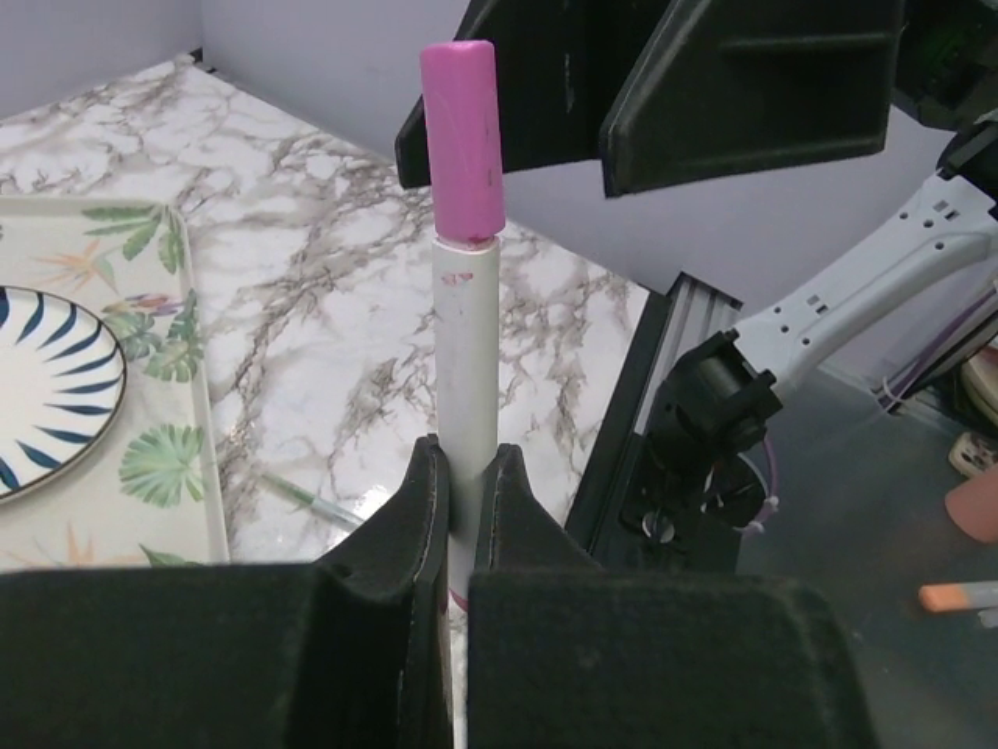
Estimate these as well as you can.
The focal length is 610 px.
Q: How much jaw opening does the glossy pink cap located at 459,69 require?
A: Roughly 1.2 cm.
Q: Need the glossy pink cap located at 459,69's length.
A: Roughly 3.0 cm.
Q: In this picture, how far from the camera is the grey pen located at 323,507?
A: Roughly 46.9 cm.
